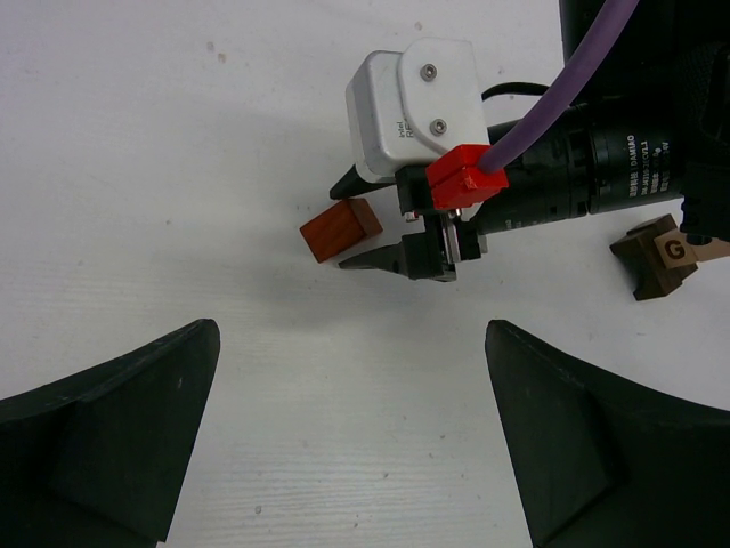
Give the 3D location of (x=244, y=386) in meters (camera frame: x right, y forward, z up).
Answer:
(-0.084, 0.291, -0.071)

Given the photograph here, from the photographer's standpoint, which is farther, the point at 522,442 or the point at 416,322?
the point at 416,322

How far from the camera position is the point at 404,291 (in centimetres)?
34.7

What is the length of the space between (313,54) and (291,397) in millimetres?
276

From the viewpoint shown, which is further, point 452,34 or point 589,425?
point 452,34

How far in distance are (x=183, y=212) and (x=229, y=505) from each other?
0.19 metres

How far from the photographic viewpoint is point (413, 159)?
17.8 cm

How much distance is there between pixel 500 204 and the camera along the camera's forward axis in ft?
0.72

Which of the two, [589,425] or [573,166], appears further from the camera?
[573,166]

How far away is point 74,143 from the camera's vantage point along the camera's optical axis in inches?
11.38

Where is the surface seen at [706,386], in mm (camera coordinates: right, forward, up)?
(334, 439, -109)

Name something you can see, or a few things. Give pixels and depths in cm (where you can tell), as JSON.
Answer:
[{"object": "dark brown wooden block", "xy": [656, 260], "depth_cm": 40.7}, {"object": "glossy purple cable", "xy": [570, 93]}, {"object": "red connector", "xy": [467, 176], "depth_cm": 15.7}]

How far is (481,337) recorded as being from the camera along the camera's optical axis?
361 mm

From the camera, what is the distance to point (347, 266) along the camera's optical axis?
1.056ft

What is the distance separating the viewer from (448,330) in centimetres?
35.2

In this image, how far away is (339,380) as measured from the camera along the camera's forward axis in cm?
31.4

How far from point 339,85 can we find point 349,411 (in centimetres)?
26.2

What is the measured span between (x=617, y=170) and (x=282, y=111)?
24.7cm
